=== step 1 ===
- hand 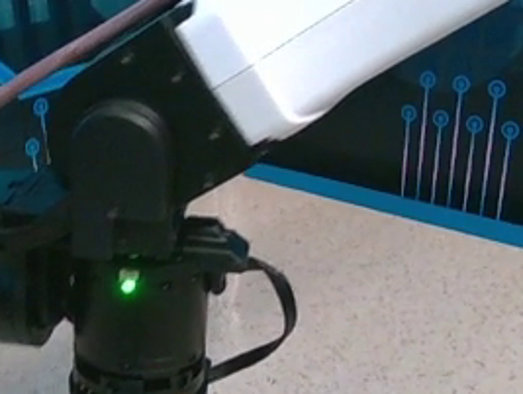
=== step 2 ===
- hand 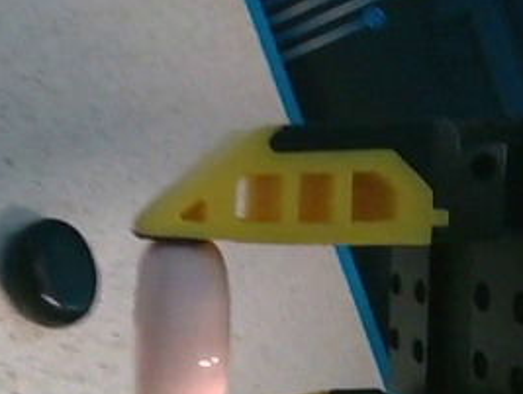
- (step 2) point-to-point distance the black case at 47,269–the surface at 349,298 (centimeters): 42.2
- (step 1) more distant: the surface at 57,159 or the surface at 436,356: surface at 436,356
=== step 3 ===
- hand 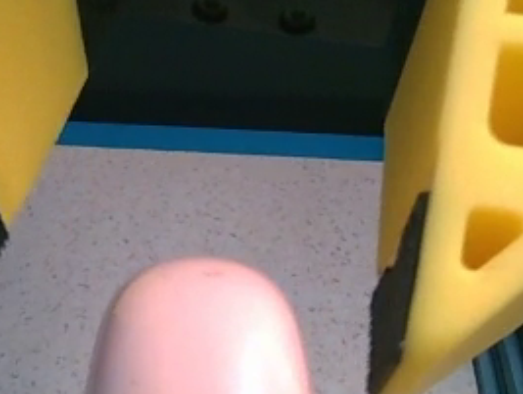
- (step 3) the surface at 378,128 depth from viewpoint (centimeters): 72.6
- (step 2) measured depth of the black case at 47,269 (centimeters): 31.3
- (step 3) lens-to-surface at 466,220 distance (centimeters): 7.2
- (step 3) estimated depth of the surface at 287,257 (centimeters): 54.6
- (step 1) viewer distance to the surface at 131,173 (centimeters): 24.7
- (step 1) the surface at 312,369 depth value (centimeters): 56.3
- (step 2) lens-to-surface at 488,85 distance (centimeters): 70.4
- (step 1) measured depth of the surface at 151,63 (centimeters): 24.6
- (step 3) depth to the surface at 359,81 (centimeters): 70.7
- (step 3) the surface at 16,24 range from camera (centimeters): 8.7
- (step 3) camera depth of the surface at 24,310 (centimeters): 48.5
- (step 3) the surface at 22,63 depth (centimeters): 9.1
